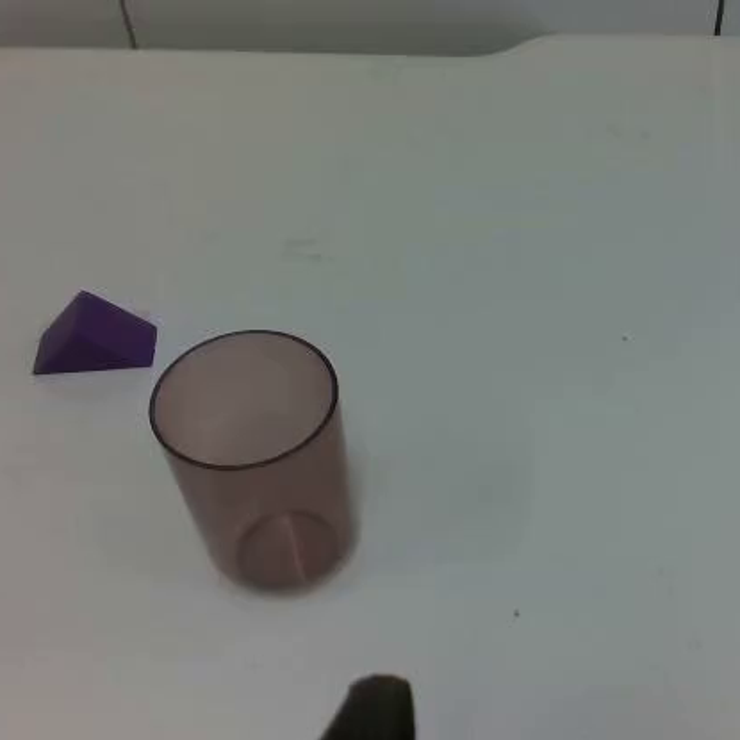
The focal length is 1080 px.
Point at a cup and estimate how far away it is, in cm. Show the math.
Location: (243, 409)
Edges: (236, 331), (264, 586)
Size in pixels = sqrt((264 - 236)^2 + (586 - 331)^2) = 257 px
Actual size ≈ 10.5 cm
Depth = focal length * actual size / size in pixels = 1080 * 10.5 / 257 = 44.1 cm
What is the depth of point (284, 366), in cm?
43.1
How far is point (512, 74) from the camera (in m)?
0.71
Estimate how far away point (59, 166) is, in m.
0.66
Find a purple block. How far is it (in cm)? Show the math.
Location: (93, 337)
Edges: (43, 334), (155, 326)
Size in pixels = sqrt((155 - 43)^2 + (334 - 326)^2) = 112 px
Actual size ≈ 5.4 cm
Depth = focal length * actual size / size in pixels = 1080 * 5.4 / 112 = 52.1 cm
